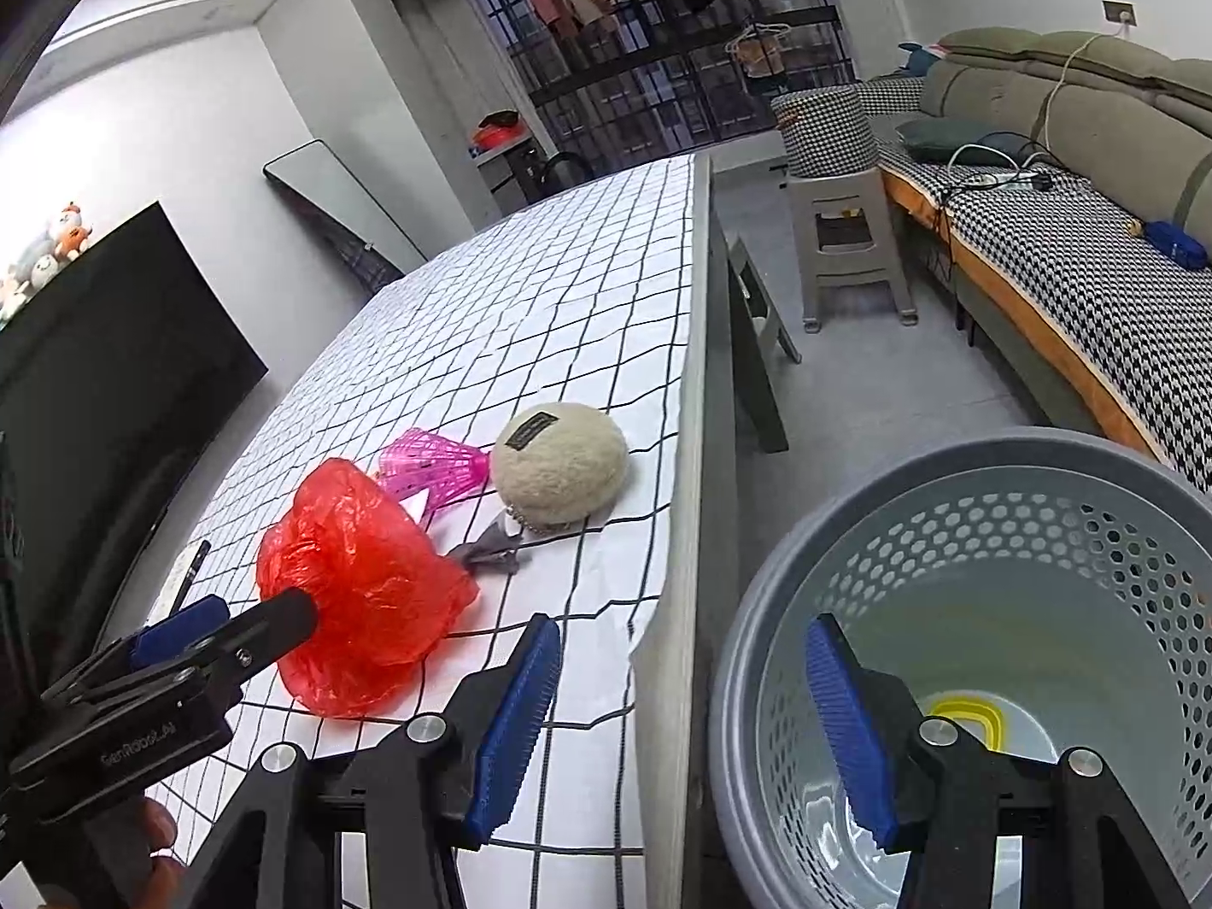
The grey stool at (839, 249) lies at roughly 1.414m from the camera.
Side to side, the width of the beige round cushion is about 0.063m.
The Euclidean distance from the red plastic bag at (345, 542) to the grey stool at (839, 249) measures 1.589m.
